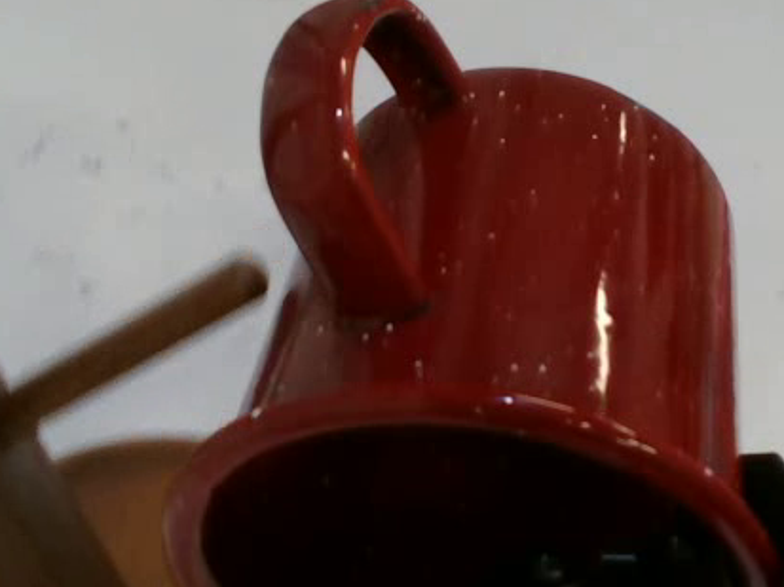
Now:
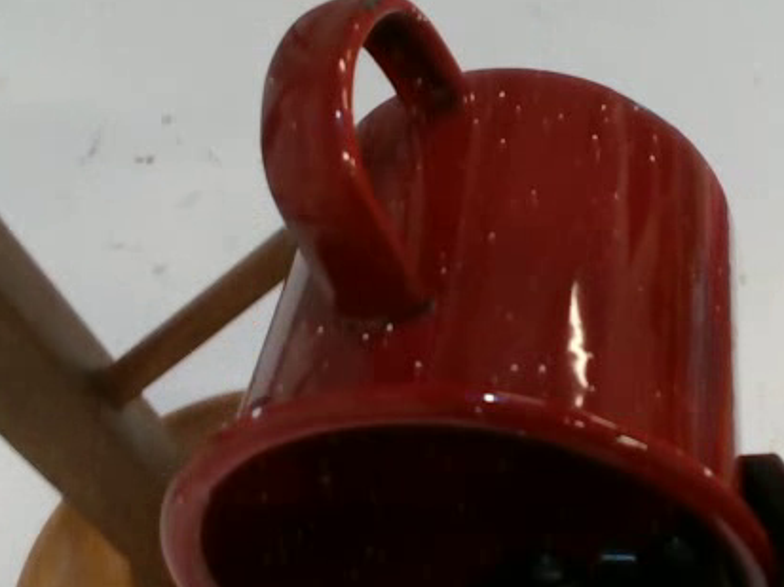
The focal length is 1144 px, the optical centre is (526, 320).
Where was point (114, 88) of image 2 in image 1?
[71, 88]
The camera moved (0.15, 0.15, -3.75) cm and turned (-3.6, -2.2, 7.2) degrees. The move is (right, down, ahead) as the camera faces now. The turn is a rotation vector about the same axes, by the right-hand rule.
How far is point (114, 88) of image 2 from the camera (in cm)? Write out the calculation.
In image 1: (71, 88)
Lens distortion: small
Without the rotation = (71, 88) rotated by (3.6, 2.2, -7.2) degrees = (86, 73)
Shift in x = 86 − 114 = -28 px
Pixels from centre = 86 − 526 = -440 px
Depth = (focal length × move right − pixels from centre × move ahead) / shift = (1144 × 0.15 − (-440) × (-3.75)) / (-28) = (171.6 − 1650) / (-28) = -1478.4 / (-28) = 52.8 cm
